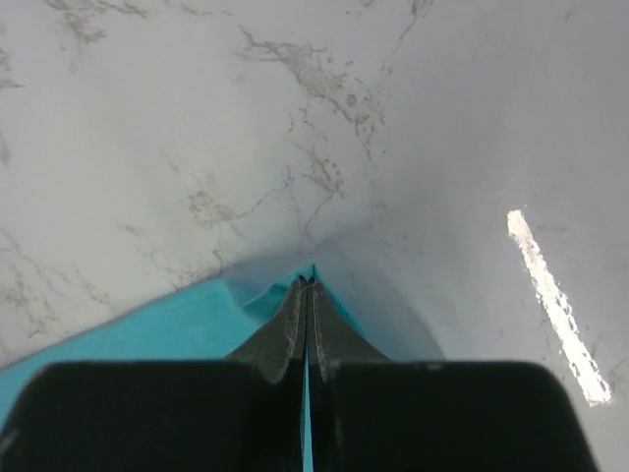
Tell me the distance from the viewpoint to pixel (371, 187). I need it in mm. The depth is 159 millimetres.
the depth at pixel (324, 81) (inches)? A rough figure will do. Depth: 6 inches.
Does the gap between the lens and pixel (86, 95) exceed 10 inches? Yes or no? No.
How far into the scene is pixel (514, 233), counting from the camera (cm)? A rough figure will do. Close to 14 centimetres.
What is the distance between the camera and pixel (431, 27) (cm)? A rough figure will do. Its depth is about 14 centimetres.
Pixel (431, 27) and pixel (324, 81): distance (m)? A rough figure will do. Close to 0.04 metres.
